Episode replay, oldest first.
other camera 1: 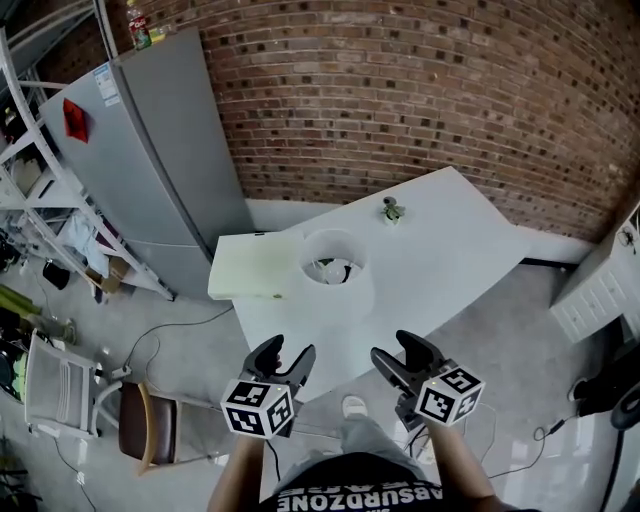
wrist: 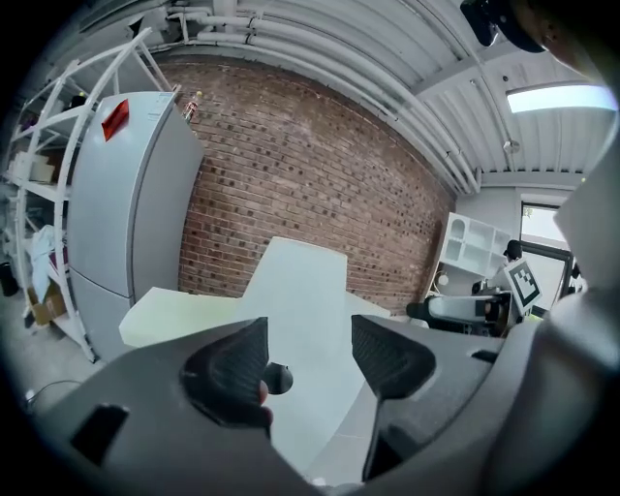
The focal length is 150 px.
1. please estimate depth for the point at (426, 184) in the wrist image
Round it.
5ft.
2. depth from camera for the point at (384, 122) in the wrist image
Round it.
4ft.
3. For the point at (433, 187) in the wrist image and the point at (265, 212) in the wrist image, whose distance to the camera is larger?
The point at (433, 187) in the wrist image.
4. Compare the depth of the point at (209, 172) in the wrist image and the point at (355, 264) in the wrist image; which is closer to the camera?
The point at (209, 172) in the wrist image.
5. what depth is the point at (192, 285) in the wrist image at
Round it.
3ft.
